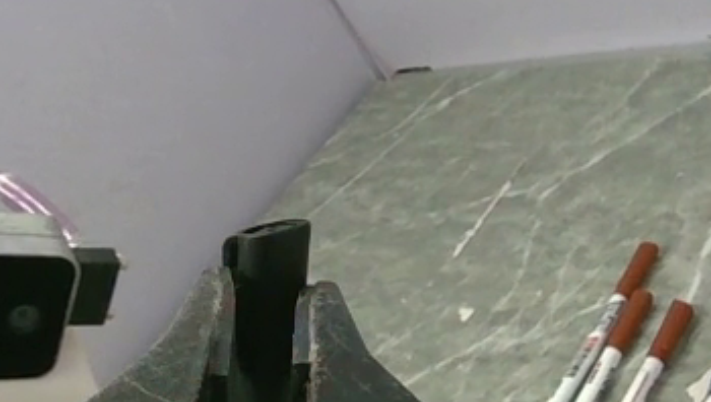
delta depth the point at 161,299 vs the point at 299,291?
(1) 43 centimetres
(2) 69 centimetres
2
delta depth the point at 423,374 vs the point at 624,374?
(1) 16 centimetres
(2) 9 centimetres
2
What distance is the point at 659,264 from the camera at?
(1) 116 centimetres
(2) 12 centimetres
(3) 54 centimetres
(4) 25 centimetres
3
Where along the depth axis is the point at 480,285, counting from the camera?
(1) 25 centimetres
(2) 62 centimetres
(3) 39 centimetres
2
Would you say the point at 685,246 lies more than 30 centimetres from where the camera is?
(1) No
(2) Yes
2
